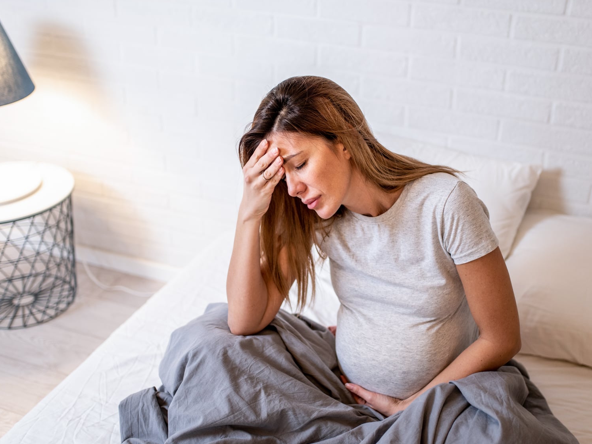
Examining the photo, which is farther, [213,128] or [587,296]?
[213,128]

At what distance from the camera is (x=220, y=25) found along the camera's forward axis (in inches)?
82.6

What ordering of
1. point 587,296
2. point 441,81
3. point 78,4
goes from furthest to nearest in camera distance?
point 78,4 → point 441,81 → point 587,296

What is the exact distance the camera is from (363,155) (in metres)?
1.24

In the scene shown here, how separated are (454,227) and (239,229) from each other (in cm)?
45

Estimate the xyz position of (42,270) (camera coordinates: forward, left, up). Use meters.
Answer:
(2.69, 1.01, -0.19)

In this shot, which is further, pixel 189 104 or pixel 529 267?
pixel 189 104

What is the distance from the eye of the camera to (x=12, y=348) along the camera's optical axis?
7.34ft

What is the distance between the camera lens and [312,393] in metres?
1.31

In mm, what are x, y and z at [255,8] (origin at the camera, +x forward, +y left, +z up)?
(2033, 125, 656)

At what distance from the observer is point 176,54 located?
7.20 ft

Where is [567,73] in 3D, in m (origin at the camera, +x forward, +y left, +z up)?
(1.75, -0.74, 0.40)

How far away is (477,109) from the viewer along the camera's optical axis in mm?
1889

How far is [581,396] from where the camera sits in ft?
4.86

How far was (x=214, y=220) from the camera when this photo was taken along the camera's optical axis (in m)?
2.42

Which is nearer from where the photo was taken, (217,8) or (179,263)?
(217,8)

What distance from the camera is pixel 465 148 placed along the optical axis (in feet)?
6.42

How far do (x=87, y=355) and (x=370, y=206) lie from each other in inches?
51.2

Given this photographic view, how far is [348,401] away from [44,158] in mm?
1730

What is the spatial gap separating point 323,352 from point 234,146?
98cm

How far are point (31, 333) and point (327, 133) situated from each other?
5.12 ft

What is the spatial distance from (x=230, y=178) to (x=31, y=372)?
888 mm

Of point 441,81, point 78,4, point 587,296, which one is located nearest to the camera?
point 587,296
